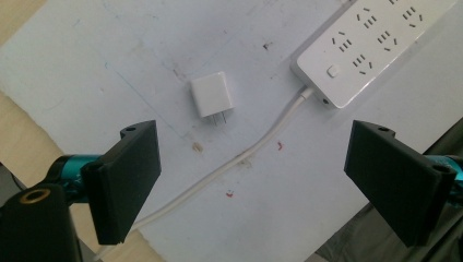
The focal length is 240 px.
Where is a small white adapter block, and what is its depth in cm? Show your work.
Pixel: (210, 90)
Endpoints: (206, 76), (216, 112)
Size in the image = √((216 - 206)² + (112 - 76)²) = 37 px
Actual size ≈ 4.7 cm
Distance from the camera = focal length · actual size / size in the image = 240 · 4.7 / 37 = 30.5 cm
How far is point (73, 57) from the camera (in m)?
0.32
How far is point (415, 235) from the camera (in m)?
0.07
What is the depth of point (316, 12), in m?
0.32
